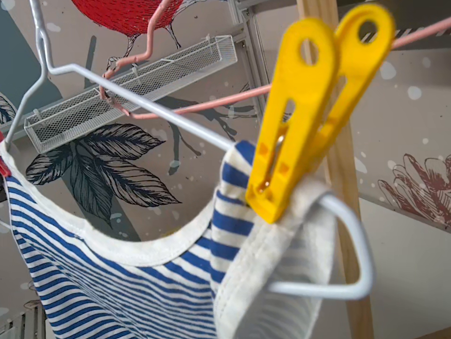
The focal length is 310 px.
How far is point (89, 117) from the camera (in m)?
0.657
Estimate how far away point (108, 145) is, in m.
0.740
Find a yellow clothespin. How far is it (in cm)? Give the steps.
Location: (310, 136)
Edges: (272, 83), (343, 125)
Size in the image = √((343 - 272)² + (125 - 83)²) = 82 px
True size ≈ 2.1 cm
Distance = focal length · true size / size in the image = 310 · 2.1 / 82 = 7.9 cm
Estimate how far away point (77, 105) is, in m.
0.645
